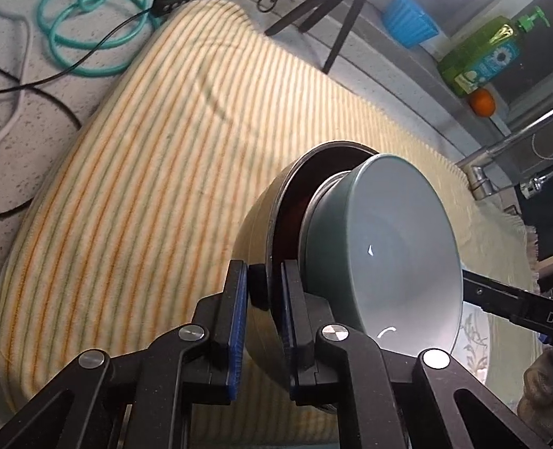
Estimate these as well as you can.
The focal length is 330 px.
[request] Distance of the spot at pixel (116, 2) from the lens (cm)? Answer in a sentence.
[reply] Along the camera's viewing axis, the spot at pixel (116, 2) is 28.8 cm out.
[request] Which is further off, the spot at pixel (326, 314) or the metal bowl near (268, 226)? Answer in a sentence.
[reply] Seen from the camera, of the spot at pixel (326, 314) and the metal bowl near (268, 226) the further one is the metal bowl near (268, 226).
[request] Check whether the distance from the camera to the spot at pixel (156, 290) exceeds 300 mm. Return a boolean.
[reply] false
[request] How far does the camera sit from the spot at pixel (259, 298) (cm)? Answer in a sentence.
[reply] In this image, the depth of the spot at pixel (259, 298) is roughly 12.1 cm.
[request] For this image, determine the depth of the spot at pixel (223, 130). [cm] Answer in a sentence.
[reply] In this image, the depth of the spot at pixel (223, 130) is roughly 27.0 cm.
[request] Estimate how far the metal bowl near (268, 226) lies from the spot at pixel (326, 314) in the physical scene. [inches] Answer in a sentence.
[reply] The spot at pixel (326, 314) and the metal bowl near (268, 226) are 1.8 in apart.
